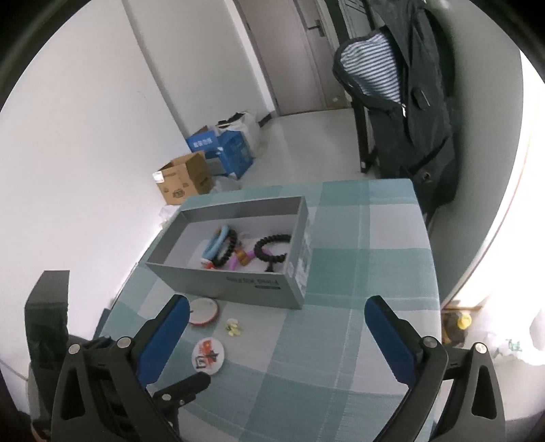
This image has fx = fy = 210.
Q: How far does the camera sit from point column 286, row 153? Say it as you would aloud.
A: one hundred forty-three centimetres
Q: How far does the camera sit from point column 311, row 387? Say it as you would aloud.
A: fourteen centimetres
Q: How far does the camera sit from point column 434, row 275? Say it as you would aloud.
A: sixteen centimetres
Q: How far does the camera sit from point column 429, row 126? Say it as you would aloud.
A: twenty-four centimetres
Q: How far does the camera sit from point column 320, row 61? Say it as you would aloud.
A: one hundred fifty-eight centimetres
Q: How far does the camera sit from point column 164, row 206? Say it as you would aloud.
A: one hundred eight centimetres
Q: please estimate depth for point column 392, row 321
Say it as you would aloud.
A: eight centimetres
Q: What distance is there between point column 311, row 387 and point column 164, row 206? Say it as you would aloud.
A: one hundred twenty centimetres
